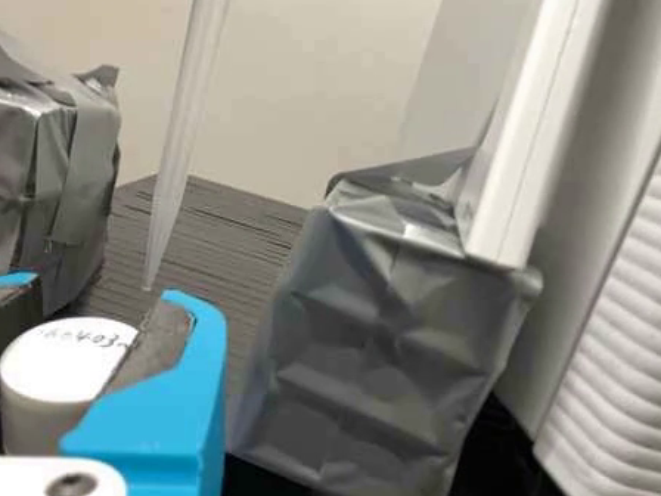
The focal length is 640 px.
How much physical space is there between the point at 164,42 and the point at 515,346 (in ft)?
2.04

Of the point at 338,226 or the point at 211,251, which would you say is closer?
the point at 338,226

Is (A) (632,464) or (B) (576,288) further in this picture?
(B) (576,288)

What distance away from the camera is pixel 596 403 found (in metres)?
0.23

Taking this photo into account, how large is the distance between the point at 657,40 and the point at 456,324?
12.5cm

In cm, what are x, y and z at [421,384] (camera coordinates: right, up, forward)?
(3.3, -5.0, 24.0)

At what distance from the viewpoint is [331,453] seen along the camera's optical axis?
0.830ft

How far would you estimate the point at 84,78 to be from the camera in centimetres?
38.2

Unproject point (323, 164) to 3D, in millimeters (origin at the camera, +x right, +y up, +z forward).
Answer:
(-8, 100, 767)

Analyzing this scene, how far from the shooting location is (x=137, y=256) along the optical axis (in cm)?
45.7

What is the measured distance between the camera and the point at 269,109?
76.5 centimetres

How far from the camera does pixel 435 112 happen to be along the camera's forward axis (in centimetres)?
44.5

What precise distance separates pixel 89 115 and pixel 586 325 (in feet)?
0.79

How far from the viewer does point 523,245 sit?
218 millimetres

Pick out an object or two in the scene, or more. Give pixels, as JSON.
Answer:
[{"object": "white cap", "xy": [70, 374]}]

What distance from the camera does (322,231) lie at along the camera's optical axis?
231mm

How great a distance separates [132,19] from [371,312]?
657 millimetres

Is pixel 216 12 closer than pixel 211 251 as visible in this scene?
Yes
